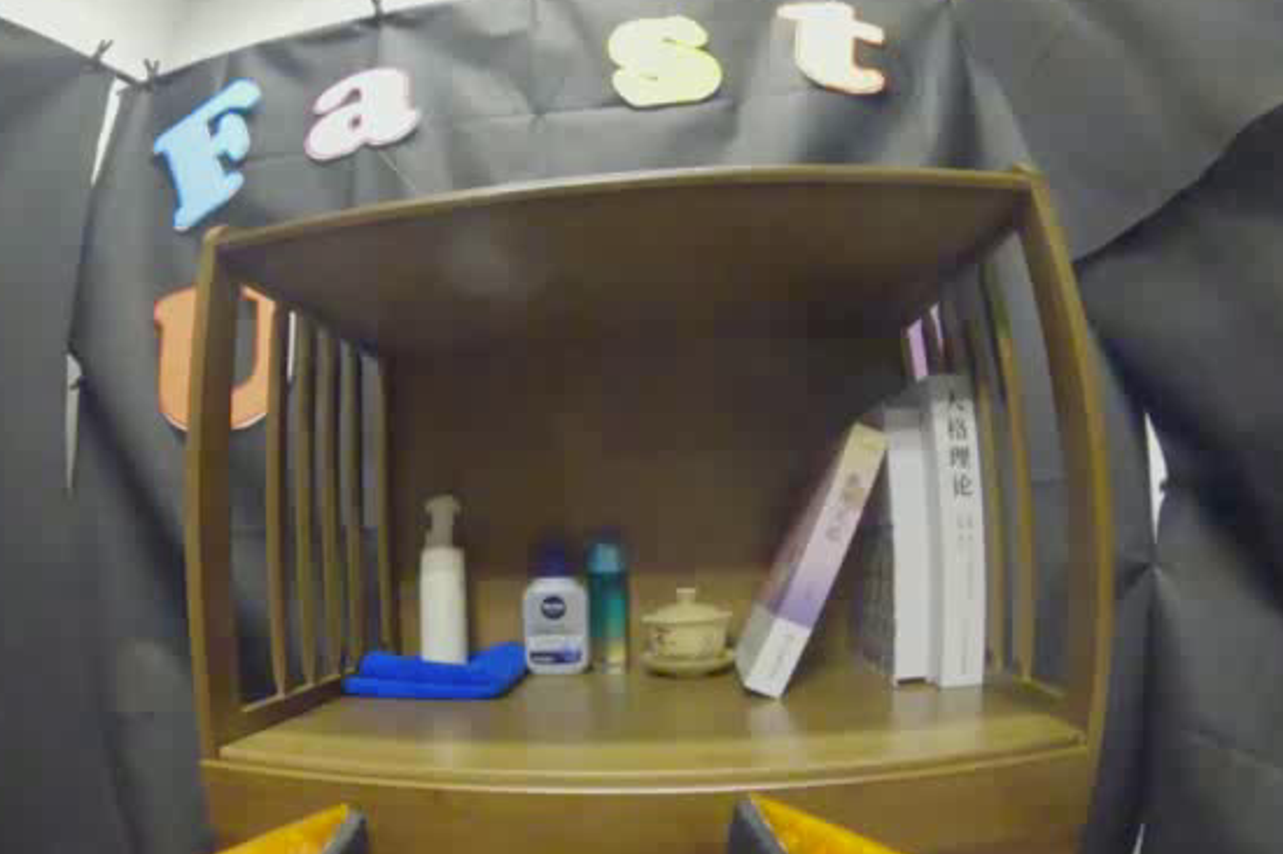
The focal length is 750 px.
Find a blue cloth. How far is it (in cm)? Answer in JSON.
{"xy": [397, 677], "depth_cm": 58.9}
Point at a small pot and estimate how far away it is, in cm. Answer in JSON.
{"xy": [686, 626], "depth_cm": 63.1}
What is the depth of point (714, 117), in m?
1.158
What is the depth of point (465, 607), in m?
0.723
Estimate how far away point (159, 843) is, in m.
1.037
